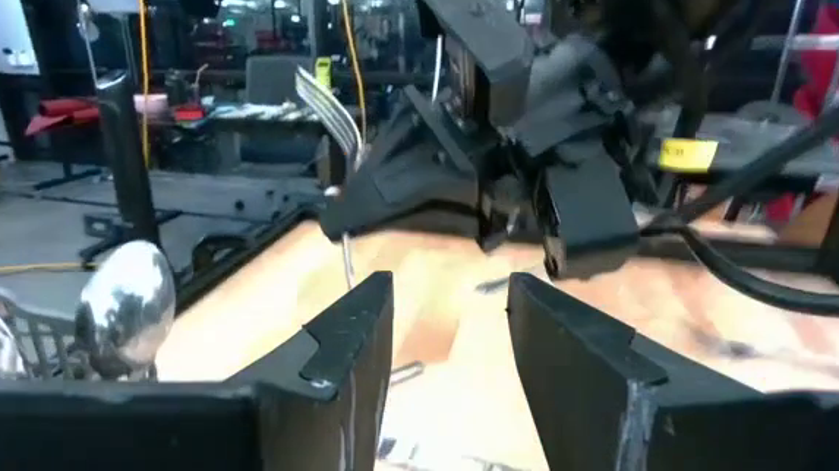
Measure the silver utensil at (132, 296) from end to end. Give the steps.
Real span ≈ 6.0 cm
Opposite edges: (97, 370), (156, 247)
Span in the image = √((156 − 97)² + (370 − 247)²) = 136 px
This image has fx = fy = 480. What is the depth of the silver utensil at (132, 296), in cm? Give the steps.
Distance from the camera = focal length × real span / span in the image = 480 × 6.0 / 136 = 21.2 cm
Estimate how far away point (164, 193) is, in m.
3.577
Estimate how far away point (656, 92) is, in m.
0.225
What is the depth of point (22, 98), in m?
3.646
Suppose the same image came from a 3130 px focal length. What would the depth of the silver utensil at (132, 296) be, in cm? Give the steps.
Distance from the camera = focal length × real span / span in the image = 3130 × 6.0 / 136 = 138.1 cm
